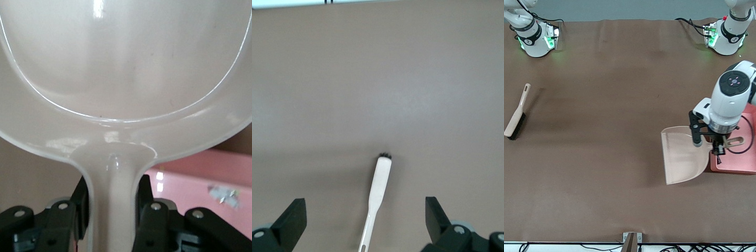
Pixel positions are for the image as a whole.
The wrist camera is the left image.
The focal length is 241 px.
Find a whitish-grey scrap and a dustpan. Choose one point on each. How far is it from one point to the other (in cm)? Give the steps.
Whitish-grey scrap: at (224, 195), depth ≈ 38.3 cm
Dustpan: at (121, 42), depth ≈ 19.3 cm
Offset in the image plane ≈ 25.1 cm
Depth offset = 38.3 - 19.3 = 19.0 cm
Straight-line distance = √(offset in the image plane² + depth offset²) = √(25.1² + 19.0²) = 31.5 cm
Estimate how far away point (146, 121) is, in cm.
18.9
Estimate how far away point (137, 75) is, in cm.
19.5
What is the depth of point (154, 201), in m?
0.12
